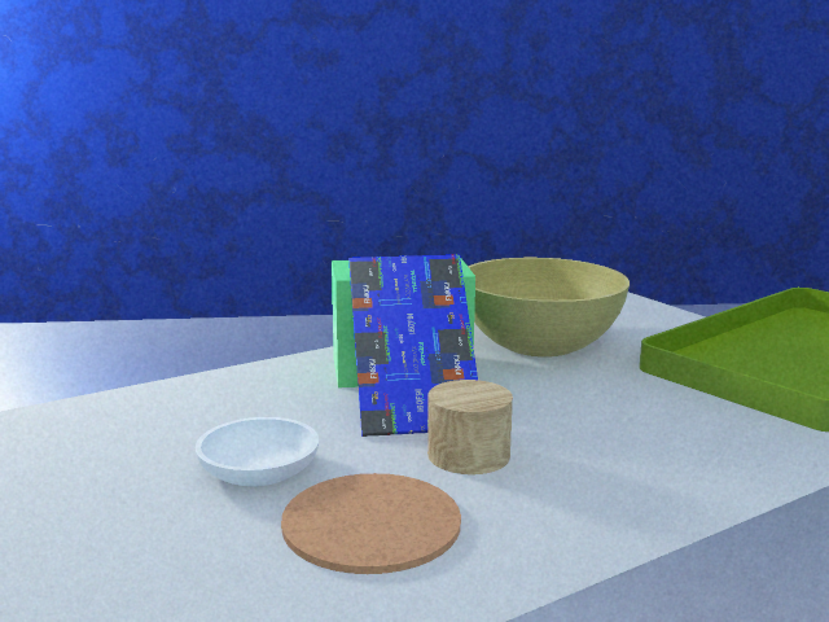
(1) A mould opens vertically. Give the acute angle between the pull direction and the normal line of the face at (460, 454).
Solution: 90°
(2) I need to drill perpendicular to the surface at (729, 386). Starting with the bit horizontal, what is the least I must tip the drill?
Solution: 0°
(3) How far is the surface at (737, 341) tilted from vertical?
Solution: 90°
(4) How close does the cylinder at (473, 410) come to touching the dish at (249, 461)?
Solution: 6 centimetres
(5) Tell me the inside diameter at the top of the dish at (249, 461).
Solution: 6 centimetres
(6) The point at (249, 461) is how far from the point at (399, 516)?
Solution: 10 centimetres
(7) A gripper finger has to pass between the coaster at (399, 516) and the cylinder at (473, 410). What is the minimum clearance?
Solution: 2 centimetres
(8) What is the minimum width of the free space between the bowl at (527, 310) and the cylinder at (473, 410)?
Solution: 12 centimetres
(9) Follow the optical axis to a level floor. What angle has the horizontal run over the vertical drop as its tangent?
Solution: 73°
